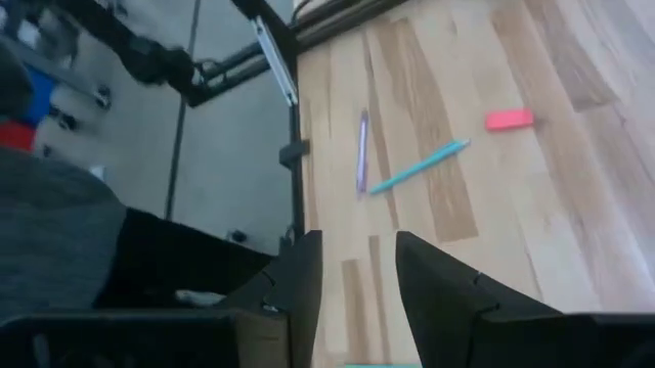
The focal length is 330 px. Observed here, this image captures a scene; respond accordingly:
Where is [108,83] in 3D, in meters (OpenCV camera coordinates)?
(-2.157, -1.014, 3.234)

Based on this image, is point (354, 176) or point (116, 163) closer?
point (354, 176)

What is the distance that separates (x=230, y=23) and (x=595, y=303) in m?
2.706

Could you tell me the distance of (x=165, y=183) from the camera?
220.1cm

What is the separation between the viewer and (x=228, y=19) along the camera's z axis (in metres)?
2.475

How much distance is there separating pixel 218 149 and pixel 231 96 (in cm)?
38.4

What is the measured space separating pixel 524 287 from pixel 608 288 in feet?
0.225

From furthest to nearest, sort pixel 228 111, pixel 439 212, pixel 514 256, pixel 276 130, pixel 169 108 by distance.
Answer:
1. pixel 169 108
2. pixel 228 111
3. pixel 276 130
4. pixel 439 212
5. pixel 514 256

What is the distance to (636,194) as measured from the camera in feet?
1.053

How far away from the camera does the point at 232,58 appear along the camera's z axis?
0.715m

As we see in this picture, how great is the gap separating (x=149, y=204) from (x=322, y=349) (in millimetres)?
2140

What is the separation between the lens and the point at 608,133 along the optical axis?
0.349 meters

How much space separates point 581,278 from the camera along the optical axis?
0.321 m

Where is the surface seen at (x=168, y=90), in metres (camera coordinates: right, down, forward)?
(-1.271, -0.762, 2.622)

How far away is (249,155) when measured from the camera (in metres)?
1.875

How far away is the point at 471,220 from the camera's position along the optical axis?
388 millimetres

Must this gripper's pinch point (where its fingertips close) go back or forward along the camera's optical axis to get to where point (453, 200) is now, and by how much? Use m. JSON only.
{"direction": "forward", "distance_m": 0.296}

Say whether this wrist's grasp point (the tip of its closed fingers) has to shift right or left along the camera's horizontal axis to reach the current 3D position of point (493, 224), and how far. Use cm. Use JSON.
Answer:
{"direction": "right", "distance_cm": 17.7}

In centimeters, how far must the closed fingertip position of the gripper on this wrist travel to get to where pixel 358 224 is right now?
35.2

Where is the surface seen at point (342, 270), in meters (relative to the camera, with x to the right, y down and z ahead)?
(0.019, 0.113, 0.447)

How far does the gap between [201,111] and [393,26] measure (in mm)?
2011

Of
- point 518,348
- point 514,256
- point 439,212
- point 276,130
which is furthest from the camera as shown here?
point 276,130

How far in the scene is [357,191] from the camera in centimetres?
47.5

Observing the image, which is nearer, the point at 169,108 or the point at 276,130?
the point at 276,130

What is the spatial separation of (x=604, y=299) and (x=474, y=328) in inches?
13.71

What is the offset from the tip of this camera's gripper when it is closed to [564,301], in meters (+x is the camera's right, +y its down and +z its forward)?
(0.220, 0.094, 0.212)

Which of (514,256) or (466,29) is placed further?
(466,29)
